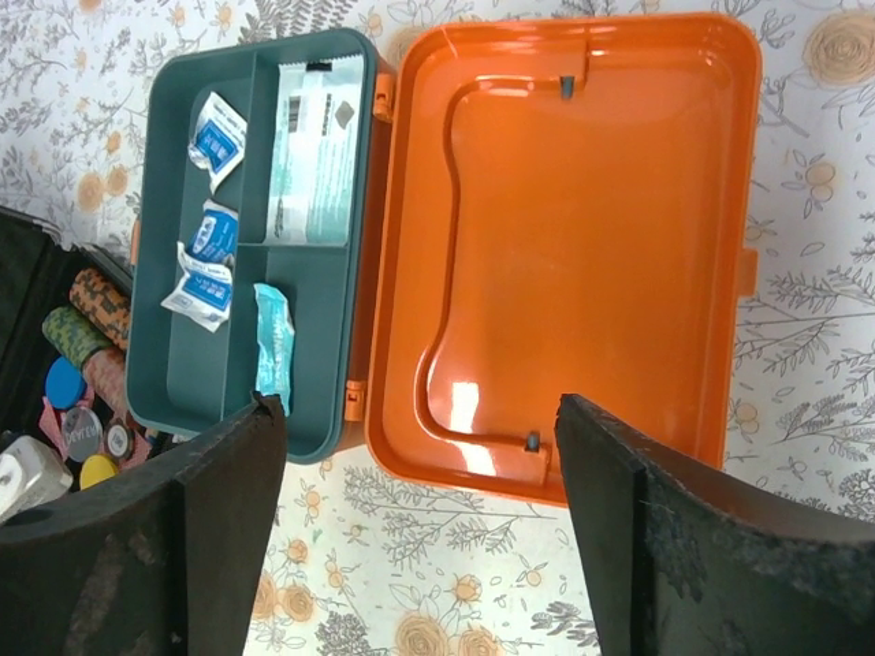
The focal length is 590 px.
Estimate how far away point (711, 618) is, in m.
0.069
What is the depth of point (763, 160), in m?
0.318
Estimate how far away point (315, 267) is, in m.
0.318
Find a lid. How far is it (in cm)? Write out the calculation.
Position in the image: (569, 269)
Opposite edges: (383, 235), (753, 269)
Span in pixels = √((753 - 383)² + (269 - 235)²) = 372 px
True span ≈ 16.2 cm
Depth = focal length × true span / span in pixels = 590 × 16.2 / 372 = 25.7 cm
